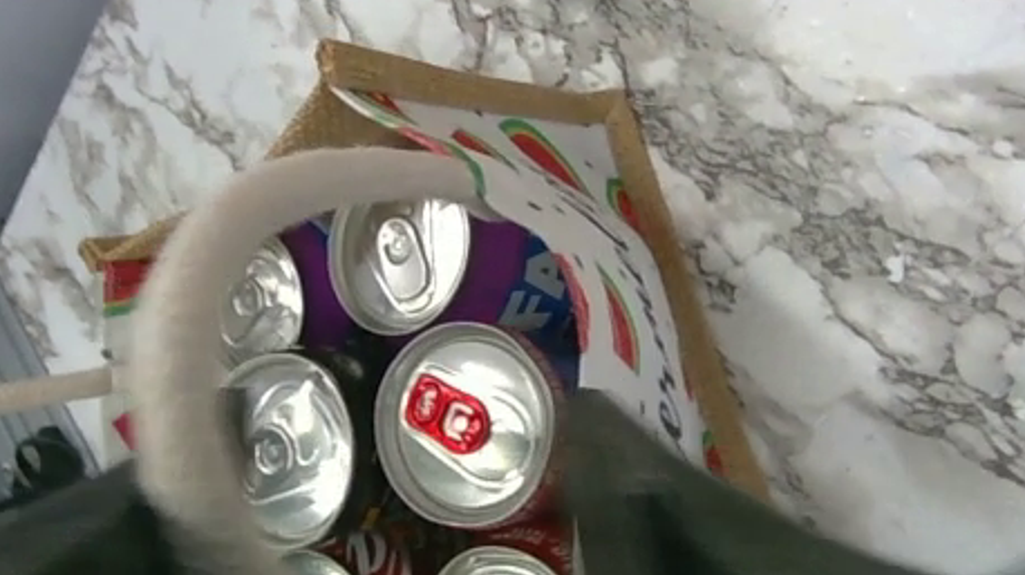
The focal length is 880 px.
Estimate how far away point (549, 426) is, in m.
0.207
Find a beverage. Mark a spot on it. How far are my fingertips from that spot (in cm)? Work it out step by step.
Where the fingertips would meet: pixel (406, 401), depth ≈ 14.9 cm
Beverage: pixel (471, 399), depth ≈ 21.9 cm
Ahead = object depth - fingertip depth = 21.9 - 14.9 = 7.0 cm
Right of the fingertips ≈ 1.3 cm
Down from the fingertips ≈ 0.8 cm
Total distance = √(ahead² + right² + down²) = √(7.0² + 1.3² + 0.8²) = 7.2 cm
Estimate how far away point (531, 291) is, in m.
0.247
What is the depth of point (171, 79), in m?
0.521
